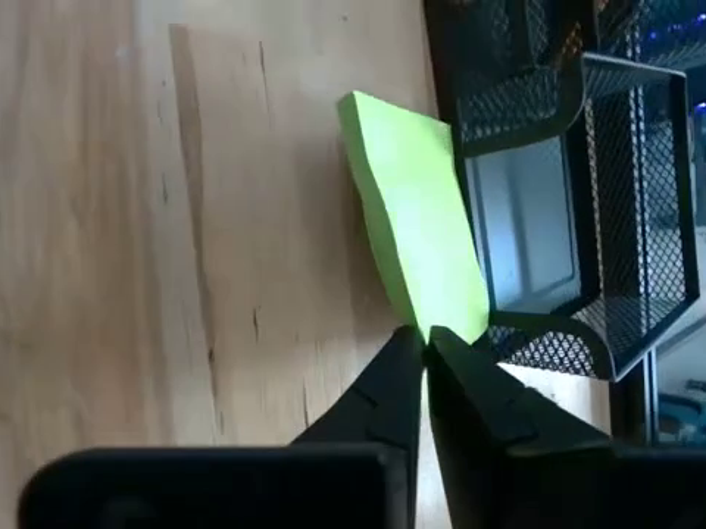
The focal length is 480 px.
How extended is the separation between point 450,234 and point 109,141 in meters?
0.10

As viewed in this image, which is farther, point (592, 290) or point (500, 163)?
point (592, 290)

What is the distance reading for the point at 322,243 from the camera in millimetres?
145

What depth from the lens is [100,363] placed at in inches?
4.19

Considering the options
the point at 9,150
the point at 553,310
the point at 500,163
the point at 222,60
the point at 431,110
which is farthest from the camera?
the point at 553,310

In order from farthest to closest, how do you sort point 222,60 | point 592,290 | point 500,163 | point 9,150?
point 592,290 → point 500,163 → point 222,60 → point 9,150

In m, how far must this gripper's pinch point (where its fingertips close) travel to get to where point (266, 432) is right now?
0.06

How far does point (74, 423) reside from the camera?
0.339 ft

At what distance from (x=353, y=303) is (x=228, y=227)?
47 millimetres

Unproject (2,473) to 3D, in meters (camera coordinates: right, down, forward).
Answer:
(-0.067, 0.040, 0.096)

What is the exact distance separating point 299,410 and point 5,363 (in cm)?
7.1

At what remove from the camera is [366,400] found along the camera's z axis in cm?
7.0

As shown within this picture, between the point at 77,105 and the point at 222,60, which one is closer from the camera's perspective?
the point at 77,105

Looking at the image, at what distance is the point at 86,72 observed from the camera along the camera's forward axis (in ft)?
0.35

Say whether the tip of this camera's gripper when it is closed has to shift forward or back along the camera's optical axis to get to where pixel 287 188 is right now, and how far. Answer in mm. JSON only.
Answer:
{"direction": "forward", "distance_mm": 29}

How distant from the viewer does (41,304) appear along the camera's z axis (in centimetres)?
10.0

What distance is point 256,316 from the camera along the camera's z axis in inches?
5.14

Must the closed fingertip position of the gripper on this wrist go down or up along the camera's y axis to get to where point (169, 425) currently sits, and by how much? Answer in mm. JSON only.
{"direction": "down", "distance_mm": 19}

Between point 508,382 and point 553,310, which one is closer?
point 508,382

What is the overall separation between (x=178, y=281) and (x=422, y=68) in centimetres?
11.6

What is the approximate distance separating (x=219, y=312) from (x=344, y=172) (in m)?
0.06

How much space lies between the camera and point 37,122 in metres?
0.10

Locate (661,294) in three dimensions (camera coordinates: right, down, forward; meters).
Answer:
(0.161, 0.016, 0.240)

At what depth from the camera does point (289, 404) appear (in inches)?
5.38

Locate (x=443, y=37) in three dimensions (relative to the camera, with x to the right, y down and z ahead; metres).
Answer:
(0.034, -0.084, 0.175)

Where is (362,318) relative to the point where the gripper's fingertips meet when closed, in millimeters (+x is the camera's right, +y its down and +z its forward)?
(-14, -2, 46)

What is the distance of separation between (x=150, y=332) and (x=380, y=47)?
115 mm
